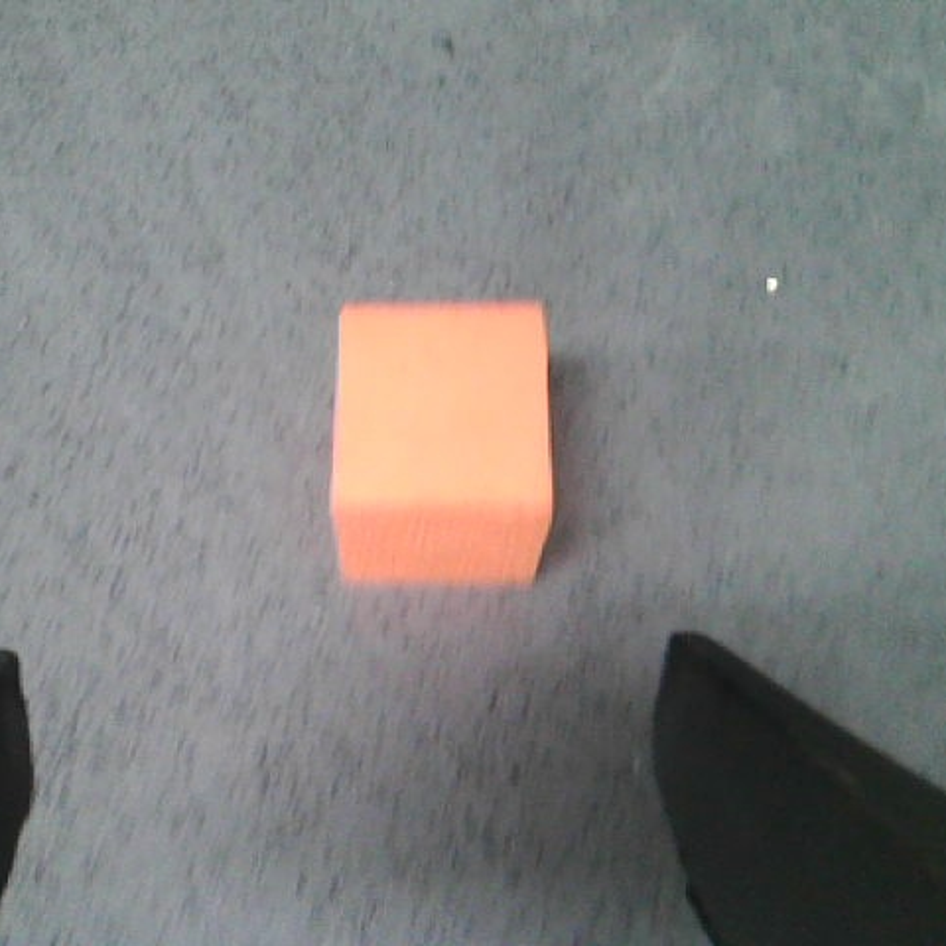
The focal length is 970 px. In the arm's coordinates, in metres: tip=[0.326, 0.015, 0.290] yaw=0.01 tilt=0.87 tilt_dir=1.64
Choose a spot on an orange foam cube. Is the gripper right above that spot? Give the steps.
Orange foam cube: pixel (444, 464)
Where the gripper would land: (409, 873)
Error right in the picture: about 0.017 m
Error up in the picture: about 0.095 m
Picture right, in the arm's axes = (cos(yaw), sin(yaw)) = (cos(0.01), sin(0.01)) = (1.000, 0.010)
Picture up, in the arm's axes = (-sin(yaw), cos(yaw)) = (-0.010, 1.000)
Move = error right * picture right + error up * picture up = 0.017 * (1.000, 0.010) + 0.095 * (-0.010, 1.000) = (0.016, 0.095) m
New position = tip + move = (0.326, 0.015) + (0.016, 0.095) = (0.342, 0.110) m
Length of the move = sqrt(0.016^2 + 0.095^2) = 0.096 m
Lined up (within 0.02 m)? 0.096 >= 0.02, so no
